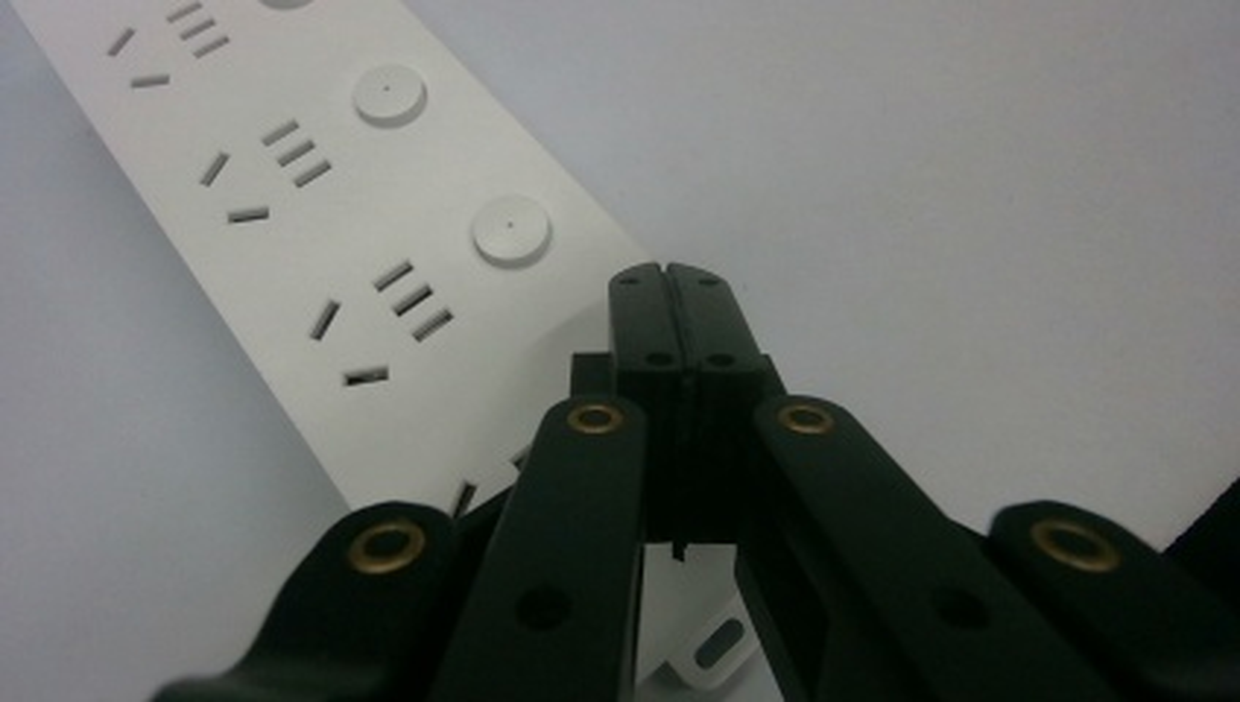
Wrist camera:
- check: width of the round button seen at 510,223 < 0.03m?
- yes
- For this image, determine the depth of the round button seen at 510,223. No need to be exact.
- 0.12m
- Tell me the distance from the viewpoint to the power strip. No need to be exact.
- 0.12m
